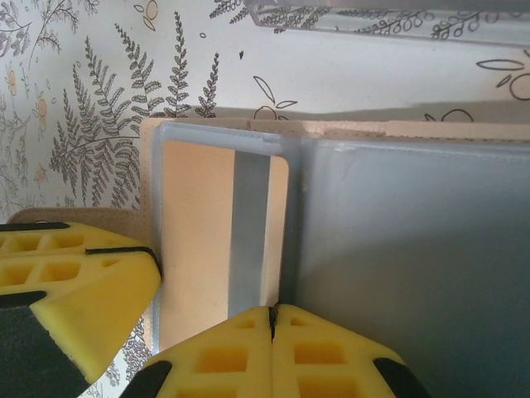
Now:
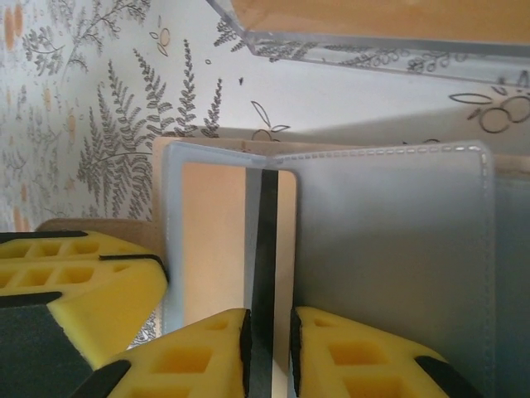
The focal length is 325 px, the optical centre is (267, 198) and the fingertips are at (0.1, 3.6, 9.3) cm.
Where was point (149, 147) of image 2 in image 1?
[135, 130]
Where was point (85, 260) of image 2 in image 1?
[70, 255]
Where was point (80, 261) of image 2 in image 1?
[64, 256]
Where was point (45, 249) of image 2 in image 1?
[23, 243]
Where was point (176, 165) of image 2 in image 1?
[168, 148]
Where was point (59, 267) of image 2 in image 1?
[40, 263]
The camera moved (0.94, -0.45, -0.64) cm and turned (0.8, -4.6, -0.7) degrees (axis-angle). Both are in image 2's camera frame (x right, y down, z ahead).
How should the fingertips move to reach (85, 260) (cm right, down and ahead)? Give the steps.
Match in image 1: (70, 255)
Lens distortion: small
Without the rotation = (70, 255) rotated by (-0.8, 4.6, 0.7) degrees = (103, 255)
Shift in x = 103 − 85 = 18 px
Pixels from centre = 103 − 267 = -164 px
Depth = (focal length × move right − pixels from centre × move ahead) ÷ shift = (325 × 0.94 − (-164) × (-0.64)) ÷ 18 = (305.5 − 104.96) ÷ 18 = 200.54 ÷ 18 = 11.1 cm
Right of the camera = (x − centre x) × depth ÷ focal length = (85 − 267) × 11.1 ÷ 325 = -6.2 cm
Down from the camera = (y − centre y) × depth ÷ focal length = (260 − 198) × 11.1 ÷ 325 = 2.1 cm
From the fingertips = (right, down, depth) − fingertips = (-6.2, 2.1, 11.1) − (0.1, 3.6, 9.3) = (-6.3, -1.5, 1.8) cm
Would closing now pinch that exact spot? no
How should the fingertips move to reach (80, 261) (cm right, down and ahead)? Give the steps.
Match in image 1: (64, 256)
Lens distortion: small
Without the rotation = (64, 256) rotated by (-0.8, 4.6, 0.7) degrees = (97, 256)
Shift in x = 97 − 80 = 17 px
Pixels from centre = 97 − 267 = -170 px
Depth = (focal length × move right − pixels from centre × move ahead) ÷ shift = (325 × 0.94 − (-170) × (-0.64)) ÷ 17 = (305.5 − 108.8) ÷ 17 = 196.7 ÷ 17 = 11.6 cm
Right of the camera = (x − centre x) × depth ÷ focal length = (80 − 267) × 11.6 ÷ 325 = -6.7 cm
Down from the camera = (y − centre y) × depth ÷ focal length = (261 − 198) × 11.6 ÷ 325 = 2.2 cm
From the fingertips = (right, down, depth) − fingertips = (-6.7, 2.2, 11.6) − (0.1, 3.6, 9.3) = (-6.8, -1.4, 2.3) cm
Would closing now pinch that exact spot? no
